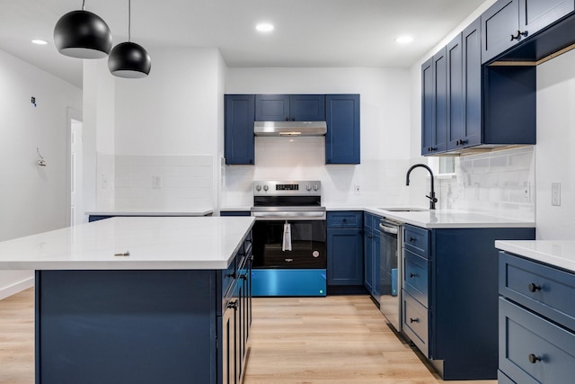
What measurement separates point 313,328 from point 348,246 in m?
1.17

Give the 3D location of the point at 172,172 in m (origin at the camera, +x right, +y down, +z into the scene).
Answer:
(-1.20, -0.20, 3.98)

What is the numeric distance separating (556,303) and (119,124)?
12.8 ft

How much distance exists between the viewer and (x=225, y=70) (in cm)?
439

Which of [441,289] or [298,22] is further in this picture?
[298,22]

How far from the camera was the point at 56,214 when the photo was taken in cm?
485

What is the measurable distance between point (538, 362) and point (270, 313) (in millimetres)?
2366

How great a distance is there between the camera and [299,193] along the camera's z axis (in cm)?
446

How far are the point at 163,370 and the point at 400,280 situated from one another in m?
1.95

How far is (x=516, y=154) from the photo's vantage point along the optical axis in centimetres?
251

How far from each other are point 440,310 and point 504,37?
1.57 m

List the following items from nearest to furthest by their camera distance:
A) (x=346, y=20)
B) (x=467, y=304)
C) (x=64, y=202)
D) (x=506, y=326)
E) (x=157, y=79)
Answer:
1. (x=506, y=326)
2. (x=467, y=304)
3. (x=346, y=20)
4. (x=157, y=79)
5. (x=64, y=202)

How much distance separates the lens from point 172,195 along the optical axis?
13.1ft

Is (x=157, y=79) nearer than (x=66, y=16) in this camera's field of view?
No

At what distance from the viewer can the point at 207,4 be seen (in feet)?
9.75

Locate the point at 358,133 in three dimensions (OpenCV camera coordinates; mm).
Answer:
(797, -651, 4285)

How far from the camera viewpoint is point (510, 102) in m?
2.34

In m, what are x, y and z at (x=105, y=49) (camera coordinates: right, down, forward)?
(-0.82, -0.64, 1.73)

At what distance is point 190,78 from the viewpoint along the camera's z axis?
396cm

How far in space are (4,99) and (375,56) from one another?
3942mm

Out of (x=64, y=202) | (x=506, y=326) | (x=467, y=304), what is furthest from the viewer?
(x=64, y=202)

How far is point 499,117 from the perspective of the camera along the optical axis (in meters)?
2.33

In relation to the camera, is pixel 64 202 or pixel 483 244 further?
pixel 64 202
